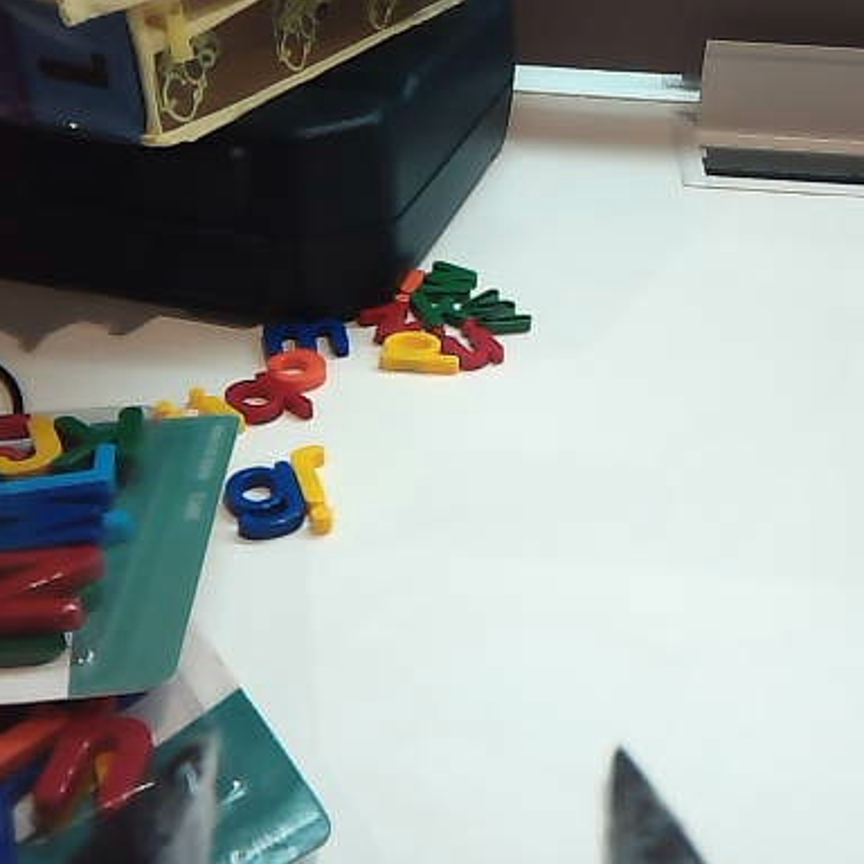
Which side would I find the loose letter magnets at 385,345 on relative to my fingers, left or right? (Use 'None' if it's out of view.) left
